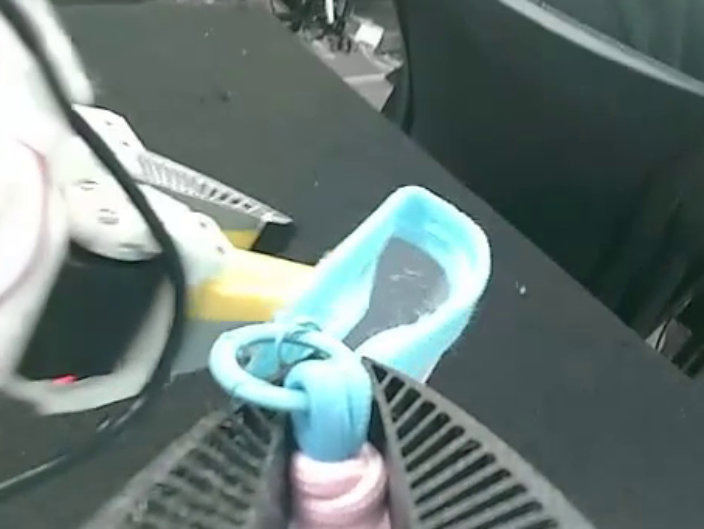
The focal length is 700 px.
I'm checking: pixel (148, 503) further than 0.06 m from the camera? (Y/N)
Y.

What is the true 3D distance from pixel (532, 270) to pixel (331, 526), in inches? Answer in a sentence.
The direct distance between pixel (532, 270) and pixel (331, 526) works out to 16.3 in.

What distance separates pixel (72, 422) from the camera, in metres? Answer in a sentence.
Pixel (72, 422) lies at roughly 0.340 m from the camera.

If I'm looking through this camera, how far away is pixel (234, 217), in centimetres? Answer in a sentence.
The z-distance from the camera to pixel (234, 217) is 24.9 cm.

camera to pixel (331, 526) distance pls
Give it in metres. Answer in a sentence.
Pixel (331, 526) appears at a camera distance of 0.114 m.

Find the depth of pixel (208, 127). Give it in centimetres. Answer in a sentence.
Pixel (208, 127) lies at roughly 52.0 cm from the camera.

